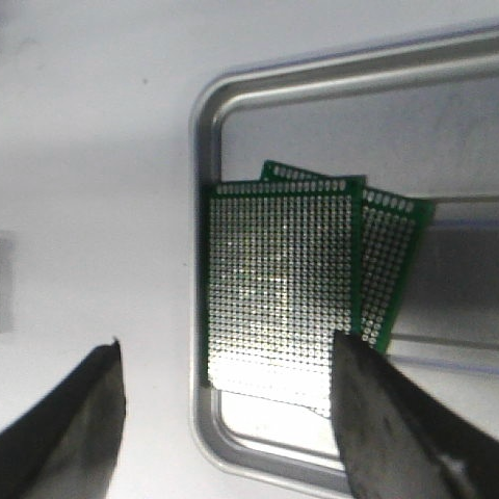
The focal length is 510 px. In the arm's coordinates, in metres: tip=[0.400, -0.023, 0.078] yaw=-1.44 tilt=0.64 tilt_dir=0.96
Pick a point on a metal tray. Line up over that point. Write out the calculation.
Metal tray: pixel (442, 120)
Where the gripper would land: (326, 337)
Error right in the picture ~ 0.040 m
Error up in the picture ~ 0.069 m
Picture right, in the arm's axes = (cos(yaw), sin(yaw)) = (cos(-1.44), sin(-1.44)) = (0.130, -0.991)
Picture up, in the arm's axes = (-sin(yaw), cos(yaw)) = (0.991, 0.130)
Move = error right * picture right + error up * picture up = 0.040 * (0.130, -0.991) + 0.069 * (0.991, 0.130) = (0.074, -0.031) m
Target = tip + move = (0.400, -0.023) + (0.074, -0.031) = (0.474, -0.054) m
Distance to move = sqrt(0.074**2 + (-0.031)**2) = 0.080 m
Lined up before moving (within 0.02 m)? 0.080 >= 0.02, so no
